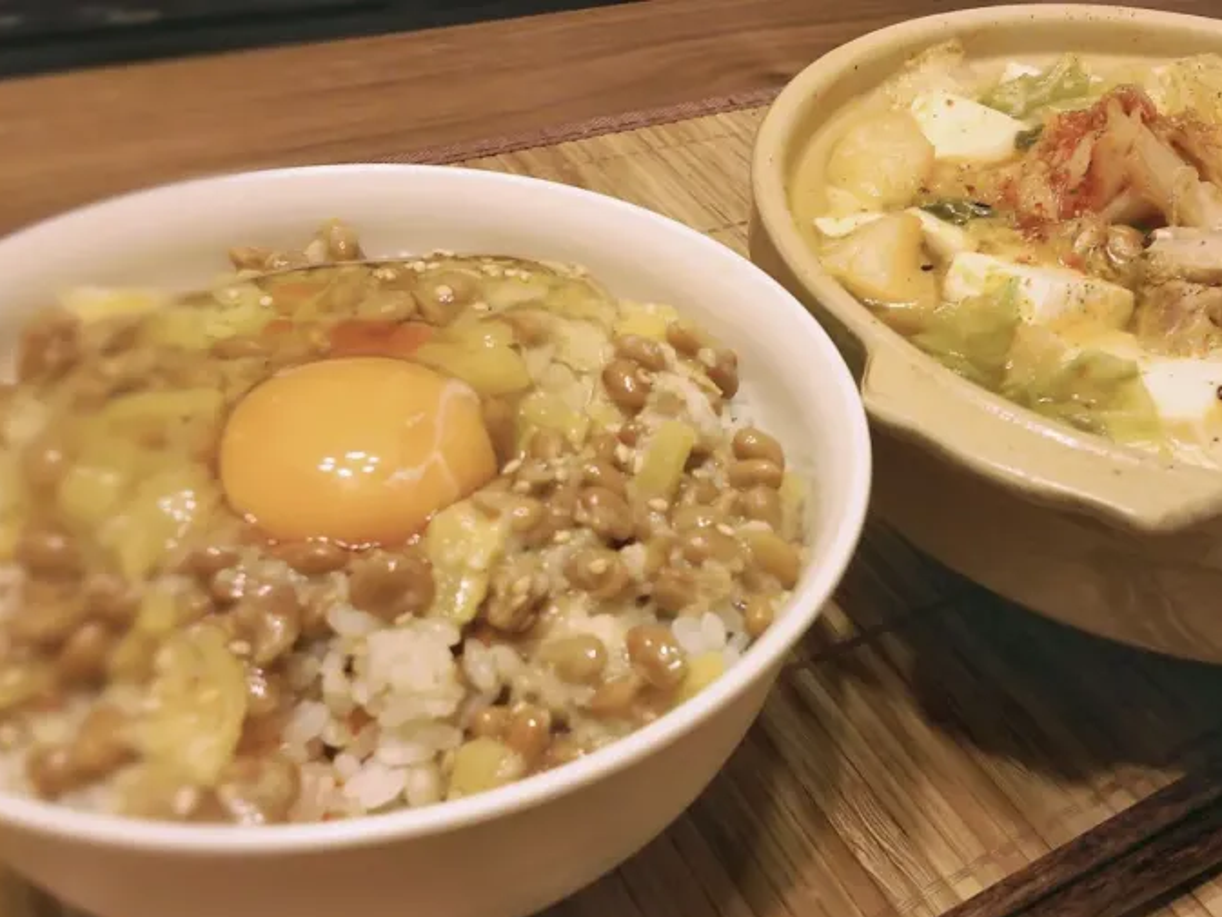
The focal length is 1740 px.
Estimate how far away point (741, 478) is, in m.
0.28
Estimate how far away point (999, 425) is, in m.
0.28
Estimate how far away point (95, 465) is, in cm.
26.1
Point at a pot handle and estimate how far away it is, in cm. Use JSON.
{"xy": [1037, 451], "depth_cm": 27.9}
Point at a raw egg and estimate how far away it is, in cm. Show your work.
Position in the image: (354, 449)
Edges: (224, 463), (485, 434)
Span in the image = sqrt((485 - 224)^2 + (463 - 434)^2) = 263 px
Physical span ≈ 4.1 cm
Distance = focal length * physical span / span in the image = 1740 * 4.1 / 263 = 27.1 cm
